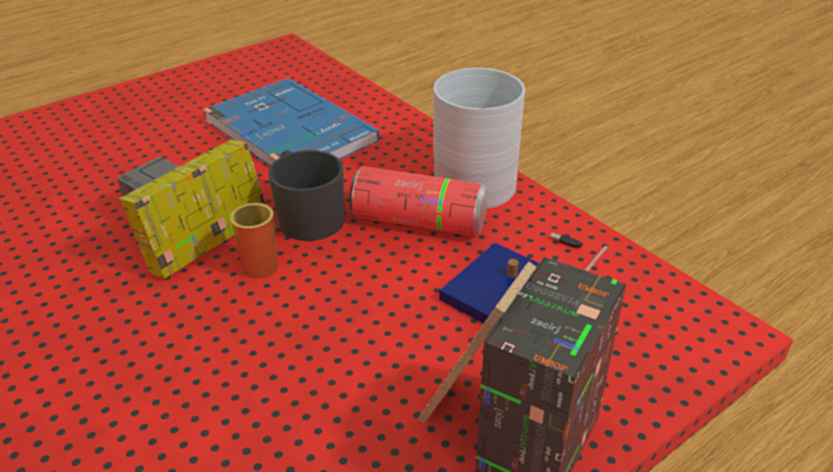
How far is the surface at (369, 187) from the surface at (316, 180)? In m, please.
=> 0.07 m
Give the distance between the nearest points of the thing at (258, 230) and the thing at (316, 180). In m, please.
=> 0.03 m
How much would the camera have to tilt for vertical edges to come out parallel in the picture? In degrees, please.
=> 38 deg
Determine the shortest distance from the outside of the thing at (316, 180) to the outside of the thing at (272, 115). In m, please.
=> 0.02 m
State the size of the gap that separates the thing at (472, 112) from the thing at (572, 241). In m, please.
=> 0.07 m
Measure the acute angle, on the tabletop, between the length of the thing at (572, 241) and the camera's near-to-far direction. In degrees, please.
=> 58 deg
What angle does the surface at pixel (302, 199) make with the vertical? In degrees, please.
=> 2 deg
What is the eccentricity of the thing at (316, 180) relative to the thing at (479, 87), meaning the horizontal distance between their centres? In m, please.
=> 0.19 m
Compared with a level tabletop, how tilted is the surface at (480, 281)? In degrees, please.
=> 0 deg
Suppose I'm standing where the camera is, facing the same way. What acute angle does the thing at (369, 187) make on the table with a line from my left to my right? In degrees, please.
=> 16 deg
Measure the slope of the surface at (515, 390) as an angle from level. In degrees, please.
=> 90 deg
